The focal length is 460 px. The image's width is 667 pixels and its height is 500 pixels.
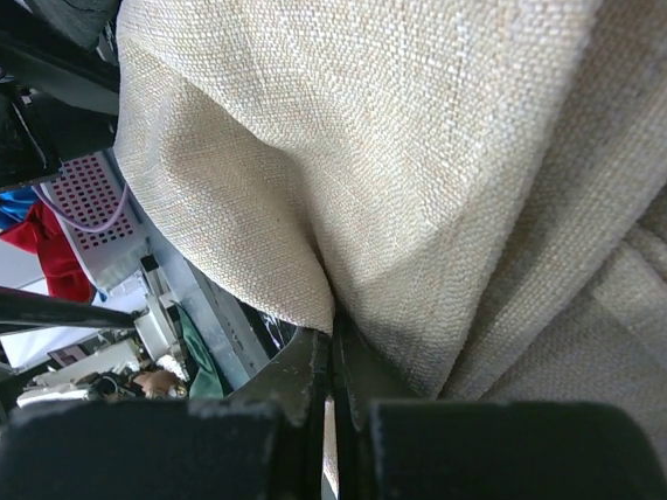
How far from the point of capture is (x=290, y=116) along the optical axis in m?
0.107

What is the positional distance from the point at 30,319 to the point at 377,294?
0.401 feet

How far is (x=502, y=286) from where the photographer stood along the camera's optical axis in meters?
0.090

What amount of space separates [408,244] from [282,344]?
0.221 meters

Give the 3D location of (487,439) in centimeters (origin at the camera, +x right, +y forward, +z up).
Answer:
(1.1, 3.2, -1.3)

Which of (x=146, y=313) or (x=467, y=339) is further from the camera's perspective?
(x=146, y=313)

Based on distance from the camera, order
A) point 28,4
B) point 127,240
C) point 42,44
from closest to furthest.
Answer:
point 42,44 < point 28,4 < point 127,240

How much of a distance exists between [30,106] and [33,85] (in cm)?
26.3

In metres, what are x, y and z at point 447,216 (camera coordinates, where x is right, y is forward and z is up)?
(0.021, 0.083, 0.006)

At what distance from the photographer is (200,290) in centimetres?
49.8

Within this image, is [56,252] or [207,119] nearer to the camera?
[207,119]

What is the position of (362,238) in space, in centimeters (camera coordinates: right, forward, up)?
(0.7, 11.1, 0.3)

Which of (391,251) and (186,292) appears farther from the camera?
(186,292)

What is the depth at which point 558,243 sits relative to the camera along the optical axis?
7.9 cm

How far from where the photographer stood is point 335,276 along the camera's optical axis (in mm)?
126

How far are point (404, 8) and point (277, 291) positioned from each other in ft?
0.238

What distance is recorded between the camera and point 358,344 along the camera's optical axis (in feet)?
0.347

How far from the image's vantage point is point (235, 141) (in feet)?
0.399

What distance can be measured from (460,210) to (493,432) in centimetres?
5.2

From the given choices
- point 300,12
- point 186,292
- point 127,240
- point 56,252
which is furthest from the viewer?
point 127,240

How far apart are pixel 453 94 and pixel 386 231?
0.037 metres

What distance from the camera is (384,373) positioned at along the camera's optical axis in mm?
89

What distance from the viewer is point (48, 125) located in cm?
39.5
